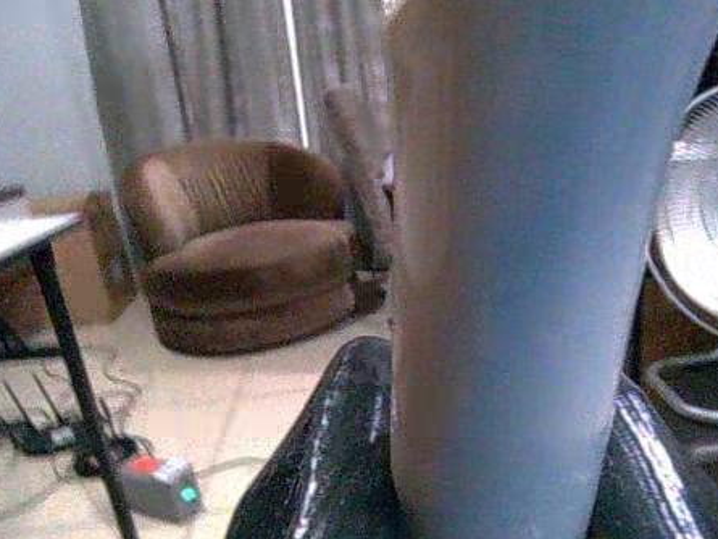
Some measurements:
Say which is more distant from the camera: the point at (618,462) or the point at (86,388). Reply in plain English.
As for the point at (618,462) and the point at (86,388), the farther away is the point at (86,388).

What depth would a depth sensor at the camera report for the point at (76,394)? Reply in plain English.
The point at (76,394) sits 1074mm from the camera.

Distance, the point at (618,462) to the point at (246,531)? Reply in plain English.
The actual distance between the point at (618,462) and the point at (246,531) is close to 37mm.

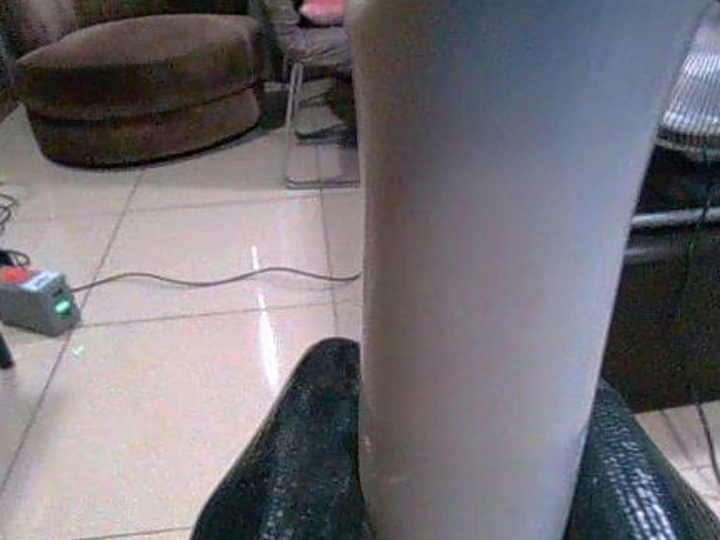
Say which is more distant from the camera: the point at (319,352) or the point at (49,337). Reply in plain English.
As for the point at (319,352) and the point at (49,337), the farther away is the point at (49,337).

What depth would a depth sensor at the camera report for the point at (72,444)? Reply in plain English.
The point at (72,444) sits 1005mm from the camera.

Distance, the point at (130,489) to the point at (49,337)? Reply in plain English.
The actual distance between the point at (130,489) and the point at (49,337) is close to 418mm.

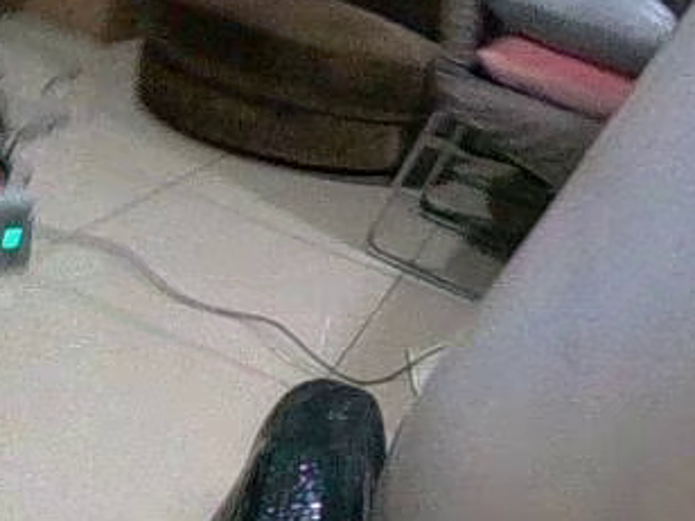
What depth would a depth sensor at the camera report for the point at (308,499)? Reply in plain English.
The point at (308,499) sits 62mm from the camera.

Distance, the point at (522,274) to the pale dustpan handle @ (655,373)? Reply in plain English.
The actual distance between the point at (522,274) and the pale dustpan handle @ (655,373) is close to 12mm.

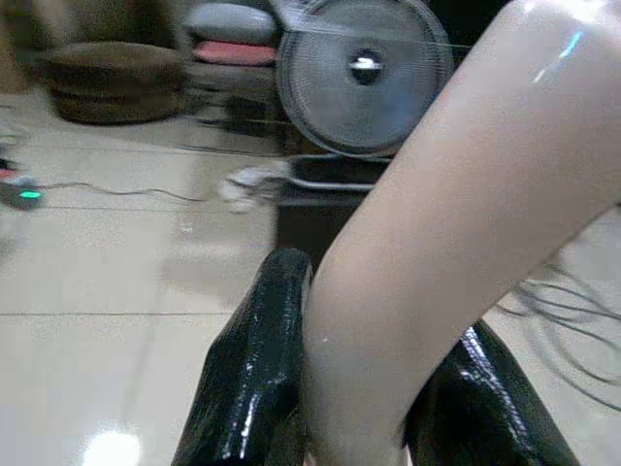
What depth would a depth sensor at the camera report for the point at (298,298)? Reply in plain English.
The point at (298,298) sits 65mm from the camera.

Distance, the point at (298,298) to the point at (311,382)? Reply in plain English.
The actual distance between the point at (298,298) and the point at (311,382) is close to 13mm.

